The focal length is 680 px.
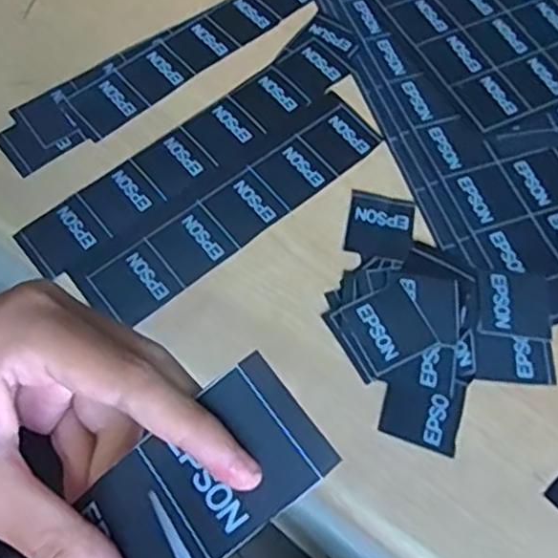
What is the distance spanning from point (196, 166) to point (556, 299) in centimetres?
22.4

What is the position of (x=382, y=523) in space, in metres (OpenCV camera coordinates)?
(0.049, 0.117, 0.357)

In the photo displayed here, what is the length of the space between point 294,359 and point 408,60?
23.1 cm

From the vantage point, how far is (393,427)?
0.370m

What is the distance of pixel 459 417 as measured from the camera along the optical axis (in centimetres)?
37.5

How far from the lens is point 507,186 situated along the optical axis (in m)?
0.434

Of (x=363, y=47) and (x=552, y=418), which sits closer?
(x=552, y=418)

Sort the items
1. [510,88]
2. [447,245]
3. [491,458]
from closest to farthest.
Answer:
[491,458] < [447,245] < [510,88]

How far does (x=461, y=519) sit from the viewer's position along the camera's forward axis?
356 mm

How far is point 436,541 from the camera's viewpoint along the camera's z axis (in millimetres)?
353

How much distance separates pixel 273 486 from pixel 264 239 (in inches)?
8.55

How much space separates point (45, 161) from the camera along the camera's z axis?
1.356 ft

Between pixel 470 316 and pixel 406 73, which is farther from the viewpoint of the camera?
pixel 406 73

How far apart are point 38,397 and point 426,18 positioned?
39.0 cm

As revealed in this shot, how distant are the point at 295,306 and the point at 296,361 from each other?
1.23 inches

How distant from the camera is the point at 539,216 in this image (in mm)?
428

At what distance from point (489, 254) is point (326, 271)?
98 millimetres

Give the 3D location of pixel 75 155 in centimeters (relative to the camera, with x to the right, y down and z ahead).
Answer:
(-12.9, -7.8, 41.8)

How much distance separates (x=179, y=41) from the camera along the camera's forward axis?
0.458 metres

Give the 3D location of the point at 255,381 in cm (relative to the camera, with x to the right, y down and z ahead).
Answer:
(-0.7, 3.0, 20.9)

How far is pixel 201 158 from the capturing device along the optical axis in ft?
1.397

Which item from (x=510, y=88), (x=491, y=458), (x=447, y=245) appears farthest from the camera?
(x=510, y=88)

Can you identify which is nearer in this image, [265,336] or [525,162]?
[265,336]
